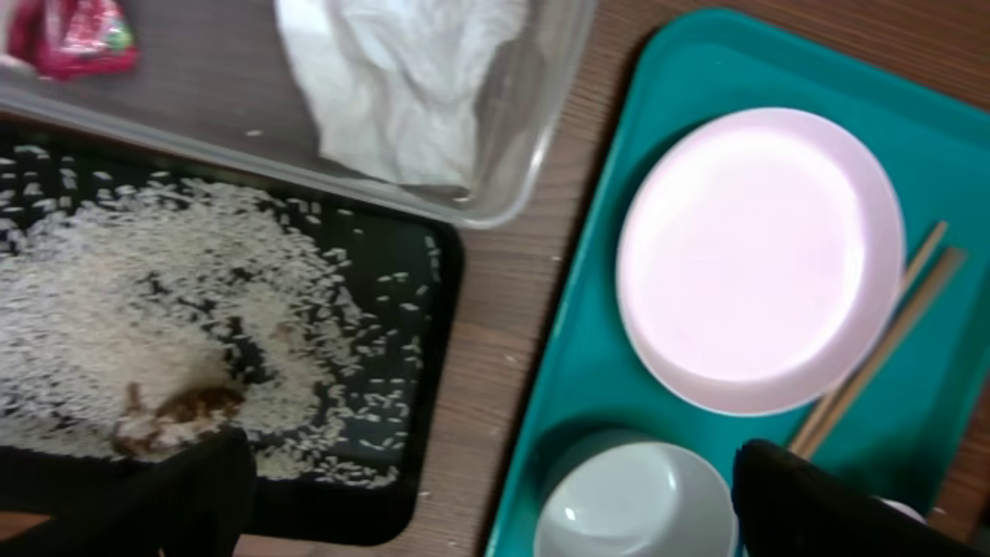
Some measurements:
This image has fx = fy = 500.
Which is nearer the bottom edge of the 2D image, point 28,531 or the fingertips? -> Point 28,531.
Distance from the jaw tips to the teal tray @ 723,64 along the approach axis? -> 261 mm.
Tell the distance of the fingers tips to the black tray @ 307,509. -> 263 mm.
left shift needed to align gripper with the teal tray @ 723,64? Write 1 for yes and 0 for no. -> 0
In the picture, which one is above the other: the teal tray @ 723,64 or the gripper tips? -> The teal tray @ 723,64.
